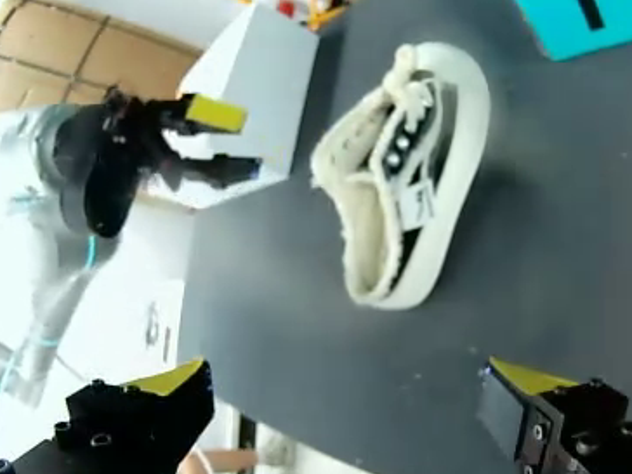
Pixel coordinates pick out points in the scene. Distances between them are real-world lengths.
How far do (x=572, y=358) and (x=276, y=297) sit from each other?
0.38m

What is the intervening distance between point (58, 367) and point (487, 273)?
1652 millimetres

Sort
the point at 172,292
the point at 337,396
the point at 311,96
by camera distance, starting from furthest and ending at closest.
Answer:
the point at 172,292, the point at 311,96, the point at 337,396

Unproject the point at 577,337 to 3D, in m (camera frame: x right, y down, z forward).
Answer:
(0.178, 0.070, 0.200)

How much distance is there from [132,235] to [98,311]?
0.37 metres

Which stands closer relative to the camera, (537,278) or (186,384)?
(186,384)

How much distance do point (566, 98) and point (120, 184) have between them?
37.7 centimetres

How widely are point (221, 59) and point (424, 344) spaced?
677 millimetres

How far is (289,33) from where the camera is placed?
22.39 inches

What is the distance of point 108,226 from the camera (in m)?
0.27

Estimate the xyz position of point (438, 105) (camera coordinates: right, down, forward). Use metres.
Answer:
(0.102, -0.113, 0.286)

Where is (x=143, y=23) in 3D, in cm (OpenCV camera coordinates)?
(-93.5, -111.1, 154.6)

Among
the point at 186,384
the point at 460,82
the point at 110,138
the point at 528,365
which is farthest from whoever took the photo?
the point at 460,82

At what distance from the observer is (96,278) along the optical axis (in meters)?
1.39

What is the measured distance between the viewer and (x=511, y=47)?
0.956 feet

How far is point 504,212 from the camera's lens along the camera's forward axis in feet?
0.89

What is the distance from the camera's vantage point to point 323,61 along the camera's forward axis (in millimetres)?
568

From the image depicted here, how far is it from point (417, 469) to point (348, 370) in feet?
0.42

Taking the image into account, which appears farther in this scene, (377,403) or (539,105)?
(377,403)

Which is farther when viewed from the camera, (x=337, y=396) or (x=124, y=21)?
(x=124, y=21)

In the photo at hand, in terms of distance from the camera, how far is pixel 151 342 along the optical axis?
142.7cm

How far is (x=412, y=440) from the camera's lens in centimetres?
28.2

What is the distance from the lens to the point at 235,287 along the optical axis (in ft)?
2.00
